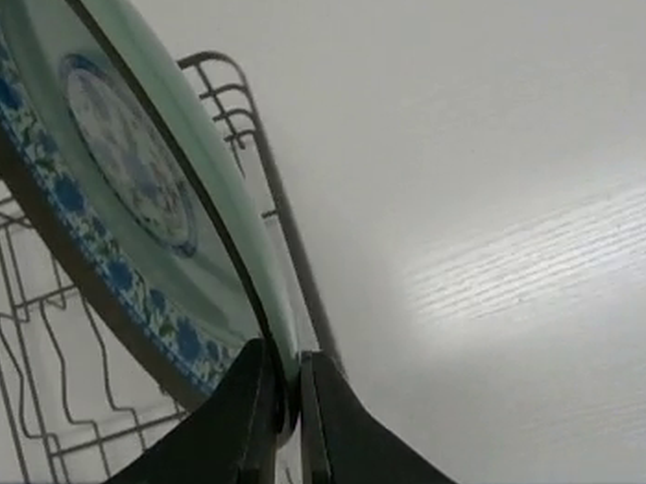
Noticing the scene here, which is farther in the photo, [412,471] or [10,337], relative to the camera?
[10,337]

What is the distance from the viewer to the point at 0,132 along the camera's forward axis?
22.5 centimetres

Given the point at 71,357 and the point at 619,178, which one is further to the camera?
the point at 71,357

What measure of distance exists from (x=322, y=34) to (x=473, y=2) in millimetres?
108

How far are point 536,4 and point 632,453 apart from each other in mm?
303

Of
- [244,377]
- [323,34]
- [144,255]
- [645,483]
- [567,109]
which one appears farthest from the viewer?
[323,34]

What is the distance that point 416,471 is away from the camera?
85 mm

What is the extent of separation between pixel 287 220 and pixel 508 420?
0.646 feet

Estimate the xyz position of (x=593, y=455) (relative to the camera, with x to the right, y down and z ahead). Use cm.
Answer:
(17.0, 13.5, 45.9)

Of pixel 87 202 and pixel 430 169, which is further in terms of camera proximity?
pixel 430 169

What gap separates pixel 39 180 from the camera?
0.232 m

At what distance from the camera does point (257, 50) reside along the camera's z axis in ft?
1.754

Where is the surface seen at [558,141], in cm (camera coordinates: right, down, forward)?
(15.6, -6.7, 49.1)

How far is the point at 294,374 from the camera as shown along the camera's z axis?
0.445 ft

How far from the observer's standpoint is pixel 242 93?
530 millimetres

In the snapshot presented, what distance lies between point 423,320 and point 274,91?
7.69 inches

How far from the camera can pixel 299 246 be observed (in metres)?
0.502

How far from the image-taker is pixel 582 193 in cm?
48.4

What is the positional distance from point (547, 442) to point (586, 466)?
1.07 inches

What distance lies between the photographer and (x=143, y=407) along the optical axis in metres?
0.508

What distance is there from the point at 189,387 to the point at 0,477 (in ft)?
1.244

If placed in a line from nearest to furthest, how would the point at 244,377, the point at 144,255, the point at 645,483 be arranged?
1. the point at 244,377
2. the point at 144,255
3. the point at 645,483

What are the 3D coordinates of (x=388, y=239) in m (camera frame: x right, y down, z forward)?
(0.044, -0.002, 0.499)
